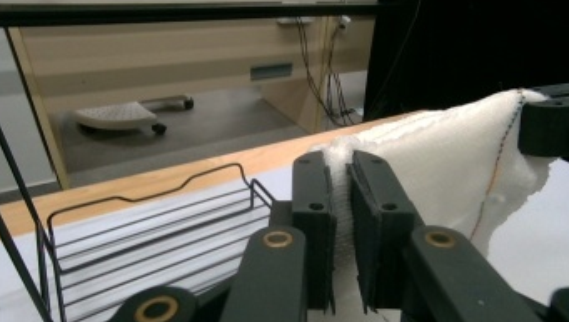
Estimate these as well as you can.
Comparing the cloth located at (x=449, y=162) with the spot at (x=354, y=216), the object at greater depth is the cloth located at (x=449, y=162).
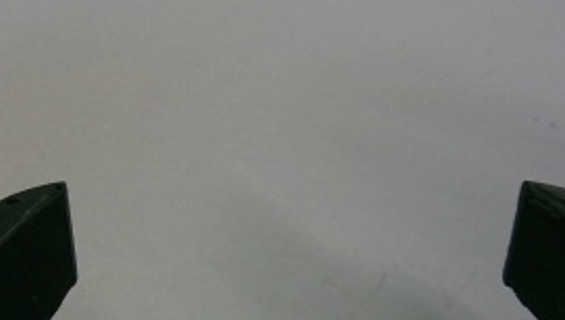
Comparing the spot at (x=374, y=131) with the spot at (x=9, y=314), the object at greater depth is the spot at (x=374, y=131).
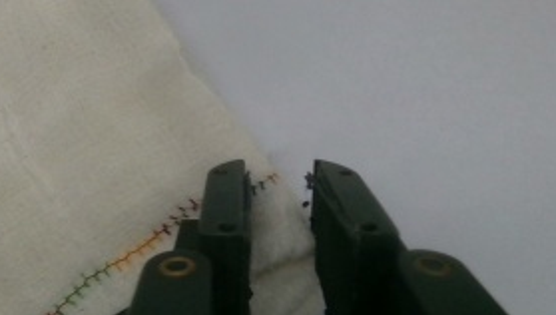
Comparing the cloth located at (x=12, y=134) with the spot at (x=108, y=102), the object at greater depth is the spot at (x=108, y=102).
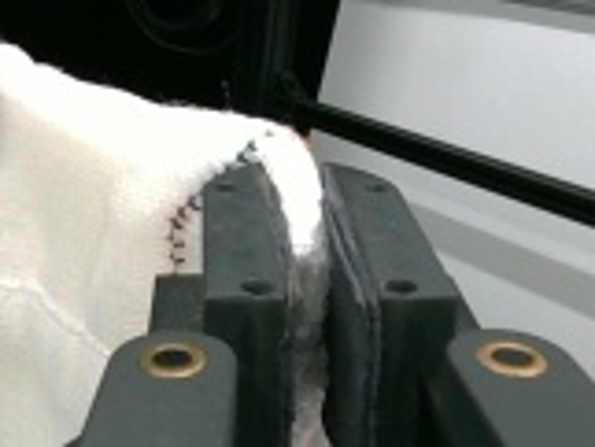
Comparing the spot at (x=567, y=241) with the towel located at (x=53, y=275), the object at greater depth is the spot at (x=567, y=241).
